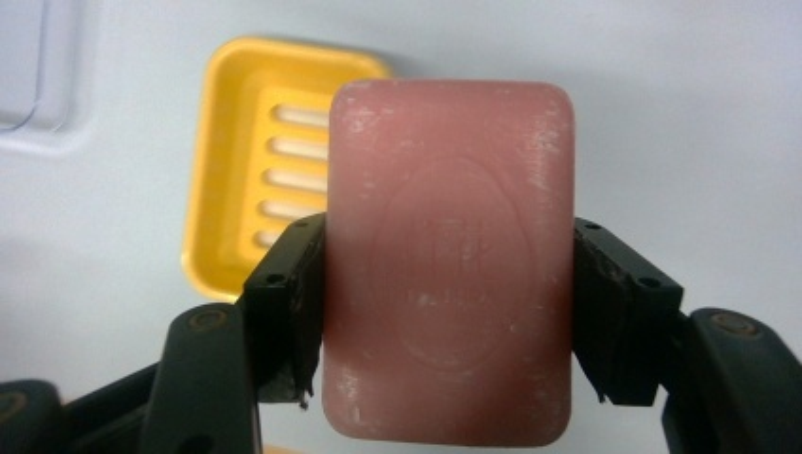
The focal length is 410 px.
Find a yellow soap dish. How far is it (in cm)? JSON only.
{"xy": [275, 82], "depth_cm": 21.4}
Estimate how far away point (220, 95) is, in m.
0.20
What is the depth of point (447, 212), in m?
0.08
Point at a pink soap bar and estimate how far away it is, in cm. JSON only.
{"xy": [449, 218], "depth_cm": 7.7}
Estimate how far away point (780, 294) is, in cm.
22.3
